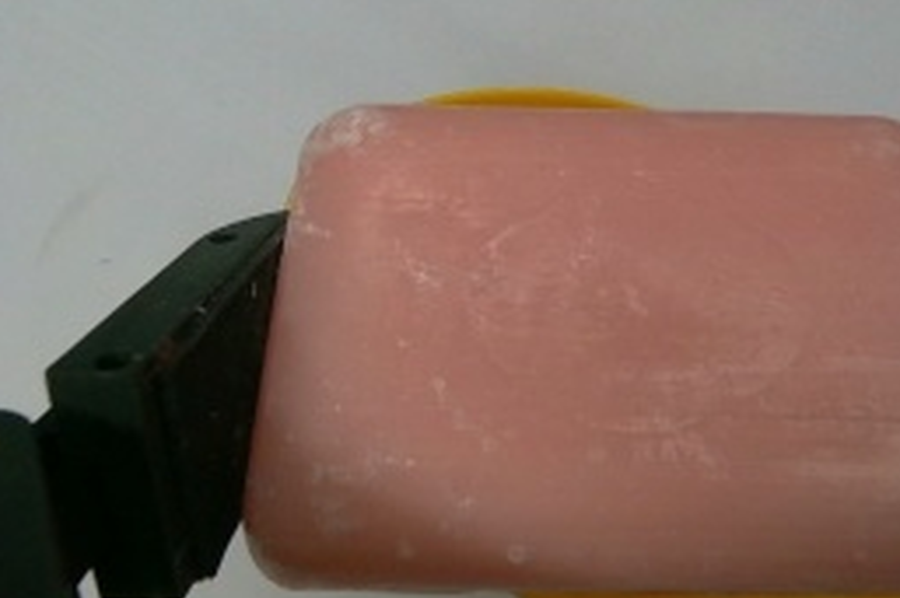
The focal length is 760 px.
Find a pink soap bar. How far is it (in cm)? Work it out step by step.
Location: (635, 379)
Edge pixels: (637, 590), (644, 115)
Apparent size = sqrt((644 - 637)^2 + (590 - 115)^2) = 475 px
Real size: about 4.9 cm
Distance = focal length * real size / apparent size = 760 * 4.9 / 475 = 7.8 cm
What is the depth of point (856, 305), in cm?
7.7
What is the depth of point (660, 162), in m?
0.08
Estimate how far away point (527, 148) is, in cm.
8.4
